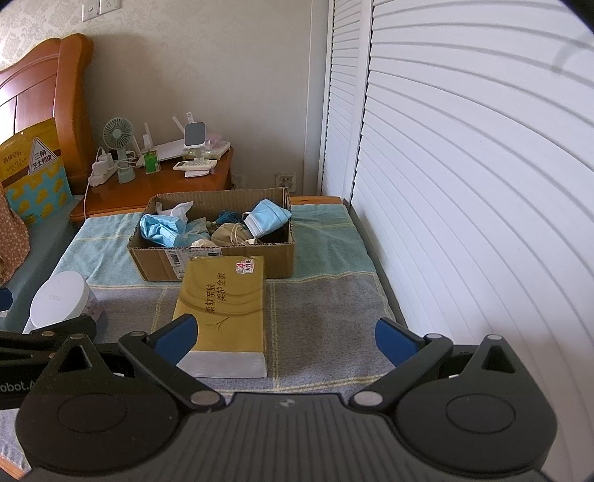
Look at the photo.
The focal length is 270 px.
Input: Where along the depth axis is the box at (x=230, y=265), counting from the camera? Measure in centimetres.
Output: ~31.2 centimeters.
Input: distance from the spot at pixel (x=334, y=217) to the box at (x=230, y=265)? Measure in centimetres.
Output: ~24.8 centimeters.
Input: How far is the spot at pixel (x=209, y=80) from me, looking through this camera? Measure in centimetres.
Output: ~79.3 centimeters.
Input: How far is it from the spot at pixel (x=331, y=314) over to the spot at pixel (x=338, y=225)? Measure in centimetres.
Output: ~19.9 centimeters.
